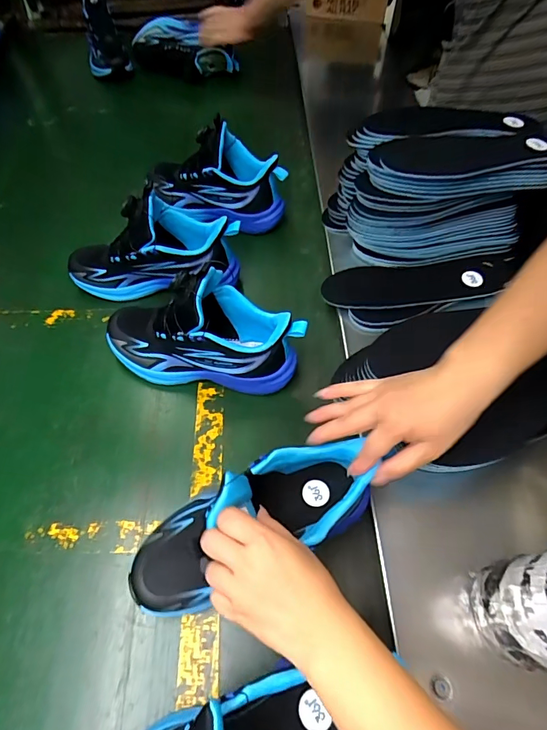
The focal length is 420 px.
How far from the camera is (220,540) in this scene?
0.983 feet

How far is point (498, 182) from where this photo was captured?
0.529m

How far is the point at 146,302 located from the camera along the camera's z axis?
2.034ft

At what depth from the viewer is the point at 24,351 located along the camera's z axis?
1.818 feet

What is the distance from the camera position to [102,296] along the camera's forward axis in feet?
1.974

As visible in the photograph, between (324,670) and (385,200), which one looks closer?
(324,670)

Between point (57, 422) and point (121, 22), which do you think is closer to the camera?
point (57, 422)

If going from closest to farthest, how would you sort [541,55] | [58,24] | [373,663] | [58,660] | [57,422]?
1. [373,663]
2. [58,660]
3. [57,422]
4. [541,55]
5. [58,24]

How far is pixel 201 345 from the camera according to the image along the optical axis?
0.464m

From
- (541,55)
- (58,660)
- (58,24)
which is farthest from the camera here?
(58,24)

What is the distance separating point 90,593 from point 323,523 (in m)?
0.247

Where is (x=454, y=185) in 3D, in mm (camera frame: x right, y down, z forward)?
(221, -219, 517)

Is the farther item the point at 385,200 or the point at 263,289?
the point at 263,289

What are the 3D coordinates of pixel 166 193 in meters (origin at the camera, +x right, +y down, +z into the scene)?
(-0.177, -0.282, 0.676)

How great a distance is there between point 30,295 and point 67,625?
1.580 ft

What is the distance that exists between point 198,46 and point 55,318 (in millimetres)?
700

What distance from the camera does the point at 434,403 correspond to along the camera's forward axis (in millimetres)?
325

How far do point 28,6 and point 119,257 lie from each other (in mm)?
1096

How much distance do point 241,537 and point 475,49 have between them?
0.816 m

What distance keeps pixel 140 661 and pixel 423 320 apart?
17.47 inches

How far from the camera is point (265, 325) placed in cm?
50.0

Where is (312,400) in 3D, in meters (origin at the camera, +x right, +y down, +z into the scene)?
(0.049, 0.046, 0.536)

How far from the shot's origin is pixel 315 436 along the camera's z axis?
0.381 m
